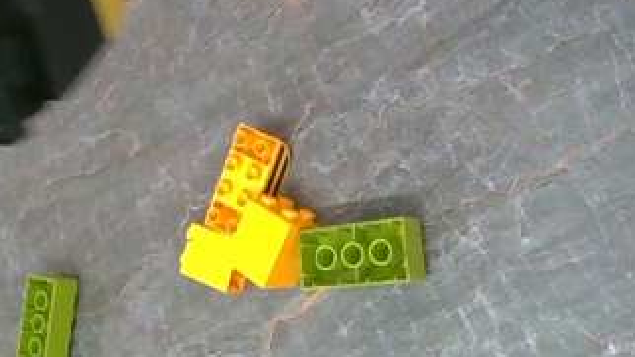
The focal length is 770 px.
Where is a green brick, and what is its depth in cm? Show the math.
Location: (363, 253)
Endpoints: (358, 221), (364, 284)
Span in the image = √((364 − 358)² + (284 − 221)²) = 63 px
Real span ≈ 3.2 cm
Distance = focal length × real span ÷ span in the image = 770 × 3.2 ÷ 63 = 39.1 cm
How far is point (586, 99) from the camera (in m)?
0.361
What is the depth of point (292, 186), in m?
0.449
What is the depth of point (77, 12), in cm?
33.4
